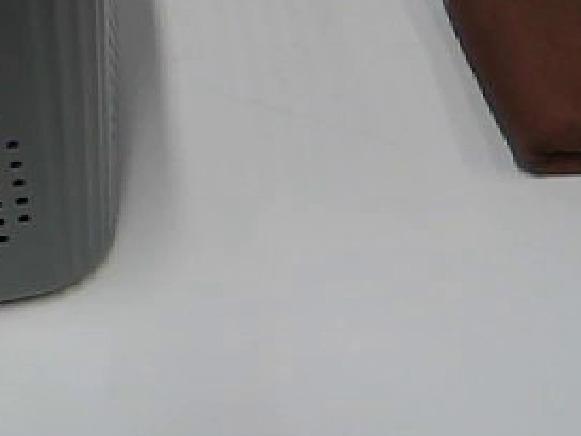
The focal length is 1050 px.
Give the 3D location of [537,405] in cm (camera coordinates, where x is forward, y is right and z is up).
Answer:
(41.8, 9.4, -7.2)

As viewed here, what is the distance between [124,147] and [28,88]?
160 millimetres

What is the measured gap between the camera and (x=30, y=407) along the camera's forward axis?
1.303 ft

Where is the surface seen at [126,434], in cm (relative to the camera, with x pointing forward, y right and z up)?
(39.2, -6.2, -8.3)

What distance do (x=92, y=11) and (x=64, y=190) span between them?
0.244 ft

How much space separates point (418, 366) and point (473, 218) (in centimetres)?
8.7

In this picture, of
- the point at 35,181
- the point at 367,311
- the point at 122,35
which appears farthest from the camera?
the point at 122,35

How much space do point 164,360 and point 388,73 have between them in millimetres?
208

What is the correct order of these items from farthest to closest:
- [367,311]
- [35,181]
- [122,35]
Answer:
[122,35]
[367,311]
[35,181]

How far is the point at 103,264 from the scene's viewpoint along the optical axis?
0.447 metres

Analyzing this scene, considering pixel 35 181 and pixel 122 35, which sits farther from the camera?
pixel 122 35

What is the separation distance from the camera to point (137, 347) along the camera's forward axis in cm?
42.0

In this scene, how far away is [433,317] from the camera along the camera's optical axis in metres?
0.442

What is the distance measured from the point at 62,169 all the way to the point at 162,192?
4.22 inches

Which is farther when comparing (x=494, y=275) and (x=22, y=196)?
(x=494, y=275)

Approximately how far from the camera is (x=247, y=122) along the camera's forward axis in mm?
515

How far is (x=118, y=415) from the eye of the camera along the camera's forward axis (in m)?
0.398

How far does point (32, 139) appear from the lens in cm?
35.9

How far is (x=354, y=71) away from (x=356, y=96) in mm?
20

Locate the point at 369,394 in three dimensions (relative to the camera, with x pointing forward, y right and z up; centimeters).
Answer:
(41.4, 3.0, -6.9)

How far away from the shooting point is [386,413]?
1.341 ft

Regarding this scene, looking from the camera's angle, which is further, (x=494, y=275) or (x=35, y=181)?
(x=494, y=275)

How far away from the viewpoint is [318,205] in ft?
1.578
